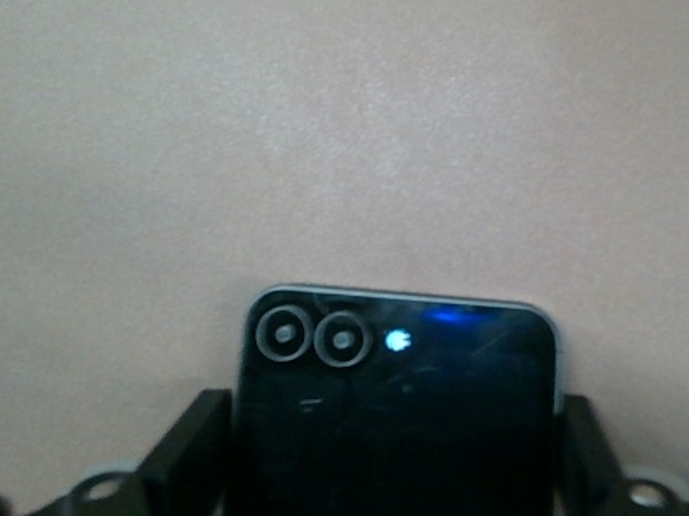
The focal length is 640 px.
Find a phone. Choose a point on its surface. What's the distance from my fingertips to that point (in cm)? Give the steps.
Where the fingertips would meet: pixel (397, 416), depth ~ 16.4 cm
Phone: pixel (397, 413), depth ~ 14.5 cm
Ahead = object depth - fingertip depth = 14.5 - 16.4 = -1.9 cm
Right of the fingertips ~ 0.1 cm
Down from the fingertips ~ -0.8 cm
Total distance = sqrt(ahead**2 + right**2 + down**2) = sqrt((-1.9)**2 + 0.1**2 + (-0.8)**2) = 2.1 cm
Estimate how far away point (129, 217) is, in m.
0.163
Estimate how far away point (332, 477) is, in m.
0.144
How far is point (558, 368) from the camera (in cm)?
14.8
